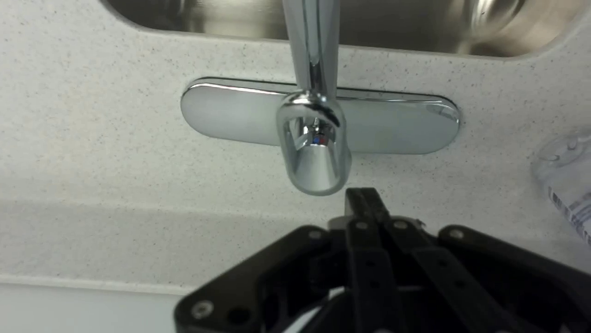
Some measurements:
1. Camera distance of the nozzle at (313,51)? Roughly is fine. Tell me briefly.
The camera is 18cm from the nozzle at (313,51).
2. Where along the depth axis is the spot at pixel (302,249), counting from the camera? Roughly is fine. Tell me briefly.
I'd say 11cm.
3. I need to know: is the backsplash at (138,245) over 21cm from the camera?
Yes
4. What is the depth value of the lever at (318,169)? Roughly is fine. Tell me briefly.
I'd estimate 22cm.
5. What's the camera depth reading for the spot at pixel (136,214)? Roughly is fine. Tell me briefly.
Approximately 39cm.
